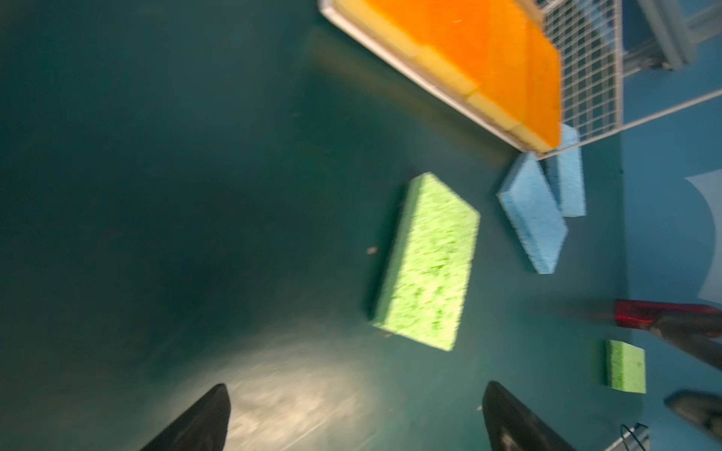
Query: Turn the image a quarter turn anticlockwise: which of the green sponge at 430,265 or the light blue sponge at 525,194 is then nearer the left-hand edge?
Result: the light blue sponge
Query: Imagine walking toward the camera from a point far beyond both objects along its line of sight. Which would you reach second, the light blue sponge at 525,194 or the green sponge at 430,265?
Result: the green sponge
